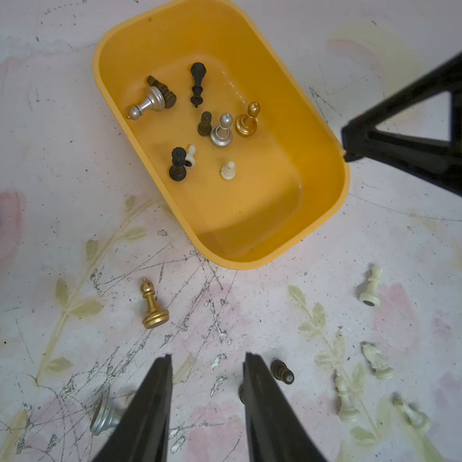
**In a coordinate system for this image where y increases upward, would the small cream plastic pawn seen at x=384, y=372 get a lower y value than the silver metal pawn seen at x=222, y=135?**
Yes

**If fog creeps into the image from the bottom edge, which of the small cream plastic pawn seen at x=384, y=372 or the silver metal pawn seen at x=222, y=135 is swallowed first?**
The small cream plastic pawn

**Scanning the photo from right to left, which object comes up first: the black pawn seen at x=178, y=153 or the small cream plastic pawn seen at x=384, y=372?**
The small cream plastic pawn

**If this photo were mirrored horizontally, which would appear on the right, the black pawn seen at x=178, y=153 or the small cream plastic pawn seen at x=384, y=372?**
The black pawn

